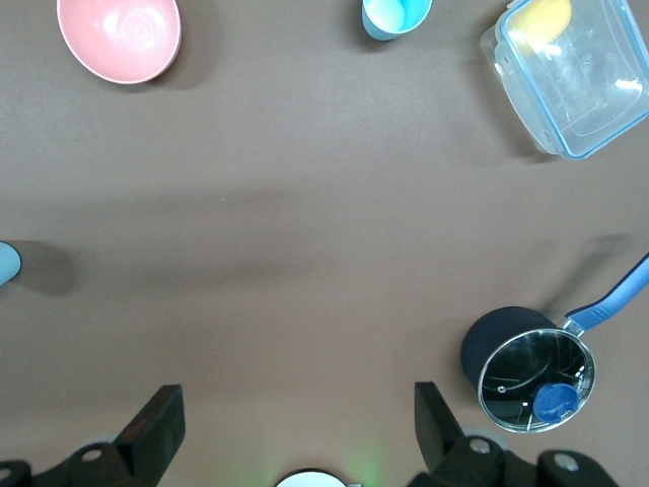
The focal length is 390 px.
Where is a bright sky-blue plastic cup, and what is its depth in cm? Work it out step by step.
Location: (388, 19)
Endpoints: (362, 20), (422, 20)
Apparent size = 422 − 362 = 60 px
Actual size ≈ 7.1 cm
Distance = focal length × actual size ÷ apparent size = 390 × 7.1 ÷ 60 = 46.1 cm
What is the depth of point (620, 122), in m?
0.496
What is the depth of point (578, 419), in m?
0.681
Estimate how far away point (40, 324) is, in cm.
59.8
